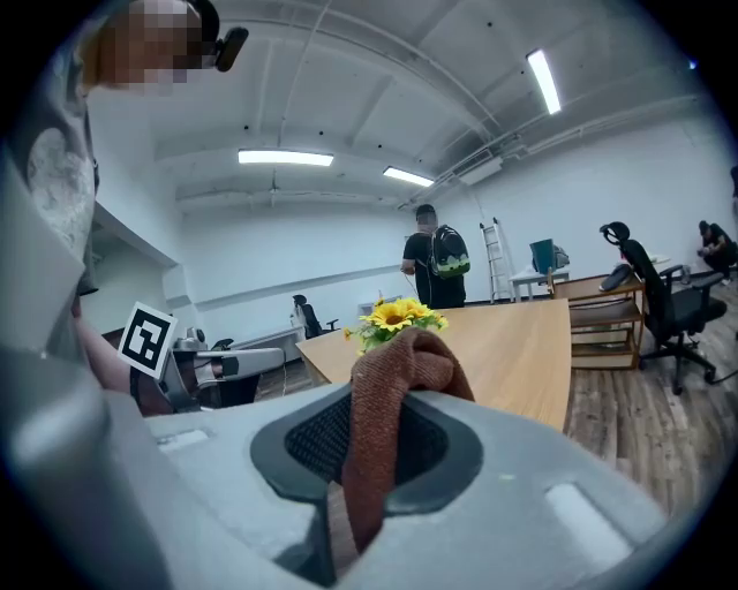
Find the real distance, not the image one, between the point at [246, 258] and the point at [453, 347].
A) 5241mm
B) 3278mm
B)
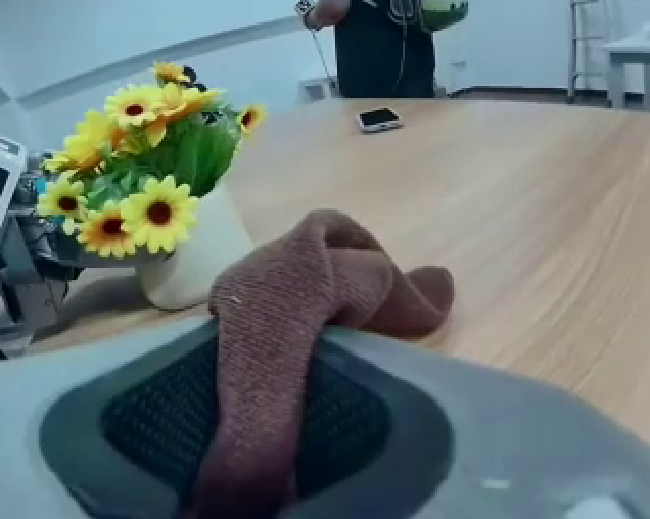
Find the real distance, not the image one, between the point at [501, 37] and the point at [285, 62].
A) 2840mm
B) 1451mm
A)
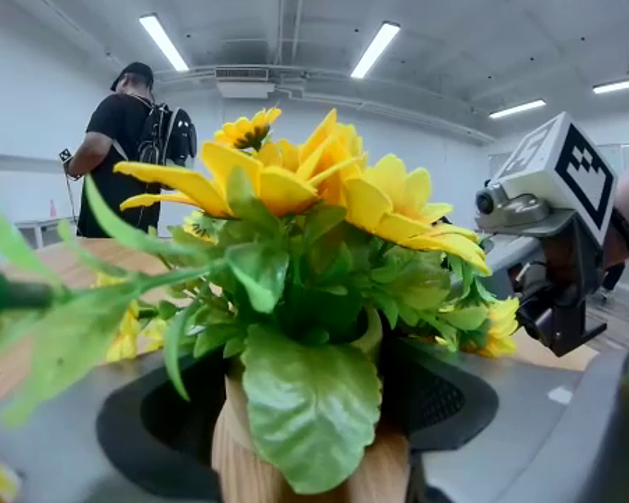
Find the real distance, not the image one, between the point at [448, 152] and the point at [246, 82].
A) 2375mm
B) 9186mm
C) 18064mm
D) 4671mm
D)
